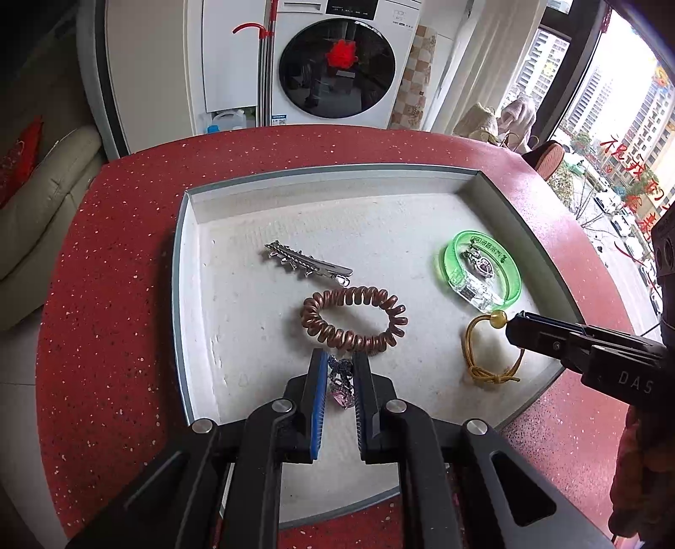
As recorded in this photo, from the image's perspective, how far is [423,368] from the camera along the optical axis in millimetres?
151

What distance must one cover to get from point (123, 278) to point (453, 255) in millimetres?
261

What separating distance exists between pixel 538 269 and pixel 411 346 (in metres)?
0.162

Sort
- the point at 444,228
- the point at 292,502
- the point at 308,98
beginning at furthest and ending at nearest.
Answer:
the point at 308,98 > the point at 444,228 > the point at 292,502

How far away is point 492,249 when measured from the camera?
0.201m

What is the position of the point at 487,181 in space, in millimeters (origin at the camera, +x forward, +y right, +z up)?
(235, 161, 117)

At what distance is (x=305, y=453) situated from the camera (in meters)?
0.065

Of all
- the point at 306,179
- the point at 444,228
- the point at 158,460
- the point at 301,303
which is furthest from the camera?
the point at 444,228

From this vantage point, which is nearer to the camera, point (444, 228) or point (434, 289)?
point (434, 289)

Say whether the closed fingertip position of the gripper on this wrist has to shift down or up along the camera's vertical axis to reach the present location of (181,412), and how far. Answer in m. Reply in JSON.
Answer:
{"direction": "down", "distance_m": 0.037}

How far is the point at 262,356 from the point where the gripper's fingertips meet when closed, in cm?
4.6

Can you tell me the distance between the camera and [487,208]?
241mm

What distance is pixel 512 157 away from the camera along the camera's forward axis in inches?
15.26

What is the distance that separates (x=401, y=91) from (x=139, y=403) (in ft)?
4.661

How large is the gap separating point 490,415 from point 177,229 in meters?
0.239

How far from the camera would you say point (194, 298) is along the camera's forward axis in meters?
0.149

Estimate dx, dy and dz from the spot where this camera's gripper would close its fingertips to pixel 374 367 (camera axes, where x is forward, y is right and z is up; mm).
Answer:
(17, 21, -12)

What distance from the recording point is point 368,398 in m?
0.085

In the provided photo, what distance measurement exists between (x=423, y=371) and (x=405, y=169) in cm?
17.1

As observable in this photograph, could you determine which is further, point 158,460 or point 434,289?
point 434,289

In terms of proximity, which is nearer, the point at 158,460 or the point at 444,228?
the point at 158,460

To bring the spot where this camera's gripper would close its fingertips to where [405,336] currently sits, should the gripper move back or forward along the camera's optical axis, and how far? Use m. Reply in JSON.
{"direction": "forward", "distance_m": 0.030}

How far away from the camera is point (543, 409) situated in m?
0.147

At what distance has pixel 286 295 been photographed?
16.4cm

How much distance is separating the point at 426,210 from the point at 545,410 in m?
0.212

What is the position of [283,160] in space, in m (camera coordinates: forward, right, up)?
(0.246, -0.060, 0.135)

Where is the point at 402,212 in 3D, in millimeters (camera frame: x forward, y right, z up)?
(222, 56, 68)
